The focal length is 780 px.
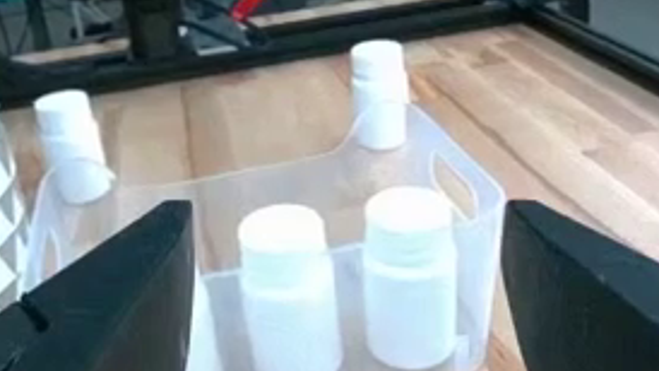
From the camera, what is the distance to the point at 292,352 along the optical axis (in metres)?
0.332

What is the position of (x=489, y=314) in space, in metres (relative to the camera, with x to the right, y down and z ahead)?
(0.070, 0.056, 0.357)

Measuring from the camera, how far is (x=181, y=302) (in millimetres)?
99

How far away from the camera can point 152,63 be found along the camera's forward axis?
2.454ft

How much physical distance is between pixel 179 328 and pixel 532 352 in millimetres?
44

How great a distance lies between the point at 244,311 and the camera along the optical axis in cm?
32.1

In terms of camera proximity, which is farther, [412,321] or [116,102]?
[116,102]

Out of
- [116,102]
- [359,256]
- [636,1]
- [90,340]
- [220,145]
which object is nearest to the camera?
[90,340]

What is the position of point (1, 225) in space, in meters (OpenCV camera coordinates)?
(-0.135, 0.016, 0.319)

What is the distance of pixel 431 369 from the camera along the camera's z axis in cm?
35.5

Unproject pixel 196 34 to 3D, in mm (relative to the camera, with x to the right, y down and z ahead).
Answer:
(-137, -154, 784)

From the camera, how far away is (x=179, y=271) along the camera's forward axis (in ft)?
0.318

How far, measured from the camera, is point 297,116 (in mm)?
648

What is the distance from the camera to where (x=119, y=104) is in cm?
71.1

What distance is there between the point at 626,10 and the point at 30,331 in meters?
3.827

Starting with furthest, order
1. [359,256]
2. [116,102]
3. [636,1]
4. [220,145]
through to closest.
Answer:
[636,1], [116,102], [220,145], [359,256]

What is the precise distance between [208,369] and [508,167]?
27.5 cm

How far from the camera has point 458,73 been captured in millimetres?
694

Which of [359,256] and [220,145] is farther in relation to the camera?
[220,145]

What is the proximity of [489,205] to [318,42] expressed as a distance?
47.3 cm

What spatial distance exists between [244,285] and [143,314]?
23.3 cm

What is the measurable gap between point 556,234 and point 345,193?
38.3 centimetres

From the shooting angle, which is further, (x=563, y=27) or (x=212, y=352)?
(x=563, y=27)
